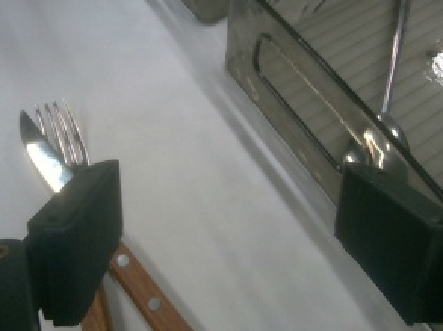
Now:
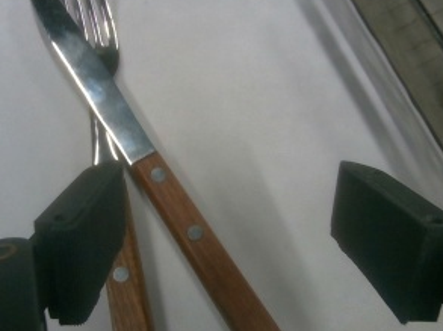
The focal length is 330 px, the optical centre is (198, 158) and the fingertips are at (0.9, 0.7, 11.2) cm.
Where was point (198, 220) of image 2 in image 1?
[157, 294]
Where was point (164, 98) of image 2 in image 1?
[126, 199]
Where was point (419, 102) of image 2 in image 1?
[319, 179]
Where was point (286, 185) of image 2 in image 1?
[227, 257]
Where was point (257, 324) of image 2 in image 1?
out of view
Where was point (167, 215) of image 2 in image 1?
[132, 292]
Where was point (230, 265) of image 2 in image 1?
[184, 327]
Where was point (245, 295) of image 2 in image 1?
out of view
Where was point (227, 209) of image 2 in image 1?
[182, 281]
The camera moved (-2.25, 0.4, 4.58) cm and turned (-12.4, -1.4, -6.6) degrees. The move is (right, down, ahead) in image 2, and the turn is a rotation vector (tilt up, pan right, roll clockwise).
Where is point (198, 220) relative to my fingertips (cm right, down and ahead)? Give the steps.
Match in image 1: (157, 294)
Lens distortion: small
Without the rotation = (157, 294) rotated by (12.4, 1.4, 6.6) degrees = (157, 211)
Shift in x = 157 - 198 = -41 px
Pixels from centre = 157 - 198 = -41 px
Depth = (focal length * move right - pixels from centre * move ahead) / shift = (330 * (-2.25) - (-41) * 4.58) / (-41) = (-742.5 - (-187.78)) / (-41) = -554.72 / (-41) = 13.5 cm
Right of the camera = (x - centre x) * depth / focal length = (198 - 198) * 13.5 / 330 = 0.0 cm
Down from the camera = (y - centre y) * depth / focal length = (220 - 158) * 13.5 / 330 = 2.5 cm
From the fingertips = (right, down, depth) - fingertips = (0.0, 2.5, 13.5) - (0.9, 0.7, 11.2) = (-0.9, 1.8, 2.3) cm
Would closing now pinch that exact spot? no
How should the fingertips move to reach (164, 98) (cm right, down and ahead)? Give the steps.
Match in image 1: (126, 199)
Lens distortion: small
Without the rotation = (126, 199) rotated by (12.4, 1.4, 6.6) degrees = (134, 119)
Shift in x = 134 - 164 = -30 px
Pixels from centre = 134 - 198 = -64 px
Depth = (focal length * move right - pixels from centre * move ahead) / shift = (330 * (-2.25) - (-64) * 4.58) / (-30) = (-742.5 - (-293.12)) / (-30) = -449.38 / (-30) = 15.0 cm
Right of the camera = (x - centre x) * depth / focal length = (164 - 198) * 15.0 / 330 = -1.5 cm
Down from the camera = (y - centre y) * depth / focal length = (98 - 158) * 15.0 / 330 = -2.7 cm
From the fingertips = (right, down, depth) - fingertips = (-1.5, -2.7, 15.0) - (0.9, 0.7, 11.2) = (-2.4, -3.4, 3.8) cm
Would closing now pinch that exact spot? no
